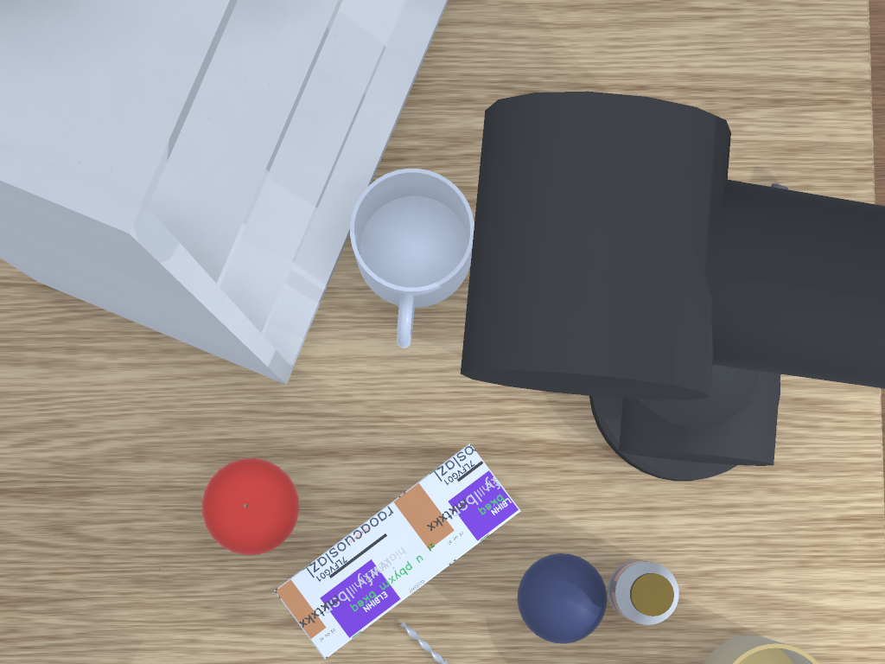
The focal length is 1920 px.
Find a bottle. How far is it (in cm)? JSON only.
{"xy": [643, 592], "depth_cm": 135.4}
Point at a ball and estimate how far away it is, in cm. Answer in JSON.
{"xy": [562, 598], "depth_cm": 139.6}
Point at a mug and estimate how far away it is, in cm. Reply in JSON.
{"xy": [412, 241], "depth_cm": 148.7}
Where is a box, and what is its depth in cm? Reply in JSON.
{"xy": [397, 551], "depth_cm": 126.1}
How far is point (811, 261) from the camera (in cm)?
82.7
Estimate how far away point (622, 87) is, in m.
1.504
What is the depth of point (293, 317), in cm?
147.1
